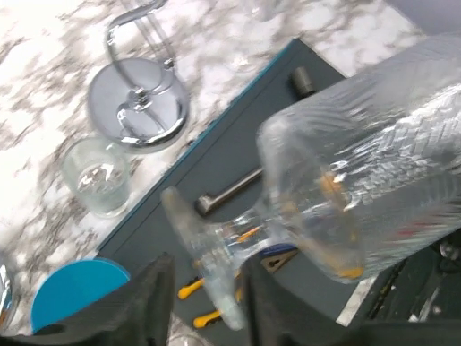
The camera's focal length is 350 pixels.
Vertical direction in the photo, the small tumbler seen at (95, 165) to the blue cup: down.
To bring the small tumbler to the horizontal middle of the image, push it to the right.
